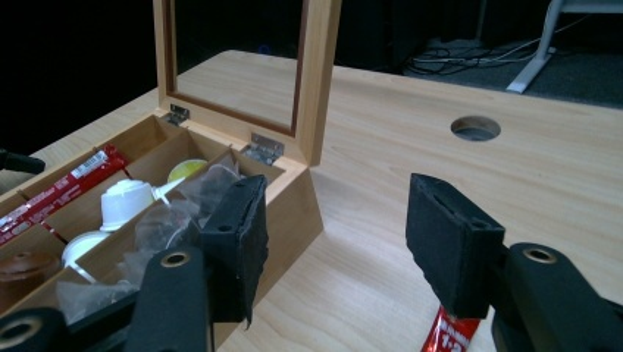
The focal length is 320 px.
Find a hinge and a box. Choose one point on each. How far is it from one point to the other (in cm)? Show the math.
Hinge: at (265, 150), depth ≈ 26.3 cm
Box: at (241, 125), depth ≈ 27.7 cm
Offset across the image ≈ 3.2 cm
Depth offset = 27.7 - 26.3 = 1.4 cm
Distance = √(offset across the image² + depth offset²) = √(3.2² + 1.4²) = 3.5 cm
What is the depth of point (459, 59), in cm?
182.0
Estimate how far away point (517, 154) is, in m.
0.308
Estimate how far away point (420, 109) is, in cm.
39.4
